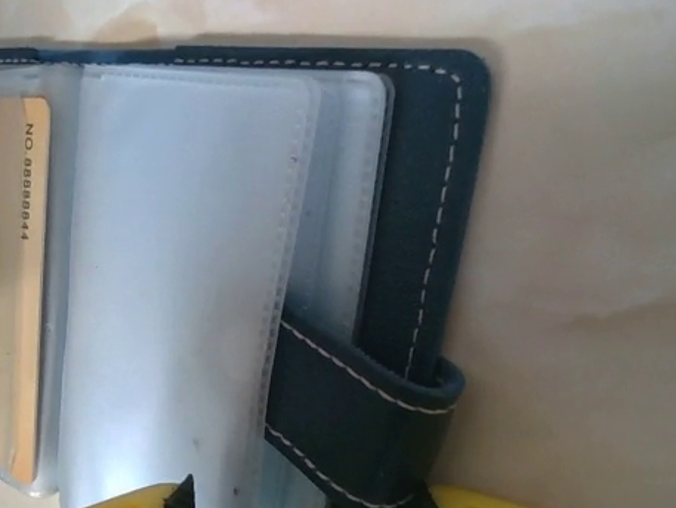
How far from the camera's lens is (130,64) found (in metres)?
0.109

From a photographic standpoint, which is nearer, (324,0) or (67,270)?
(324,0)

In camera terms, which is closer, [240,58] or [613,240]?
[613,240]

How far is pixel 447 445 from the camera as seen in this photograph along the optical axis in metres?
0.090

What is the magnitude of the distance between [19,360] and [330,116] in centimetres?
9.2

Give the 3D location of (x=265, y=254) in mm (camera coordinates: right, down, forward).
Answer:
(-11, 0, 90)

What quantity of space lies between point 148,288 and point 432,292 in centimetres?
5.2

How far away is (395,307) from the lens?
3.46 inches

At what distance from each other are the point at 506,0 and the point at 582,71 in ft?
0.048

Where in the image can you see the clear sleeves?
[195,256]

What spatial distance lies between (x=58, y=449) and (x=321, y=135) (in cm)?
9.8

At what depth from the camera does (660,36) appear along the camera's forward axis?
74 millimetres

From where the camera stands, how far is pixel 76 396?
119 millimetres

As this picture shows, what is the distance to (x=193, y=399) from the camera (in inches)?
3.95

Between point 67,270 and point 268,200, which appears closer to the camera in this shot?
point 268,200

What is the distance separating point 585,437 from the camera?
0.080 meters

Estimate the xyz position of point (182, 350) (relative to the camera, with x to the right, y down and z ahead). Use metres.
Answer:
(-0.028, 0.017, 0.101)

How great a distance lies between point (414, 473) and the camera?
83 mm
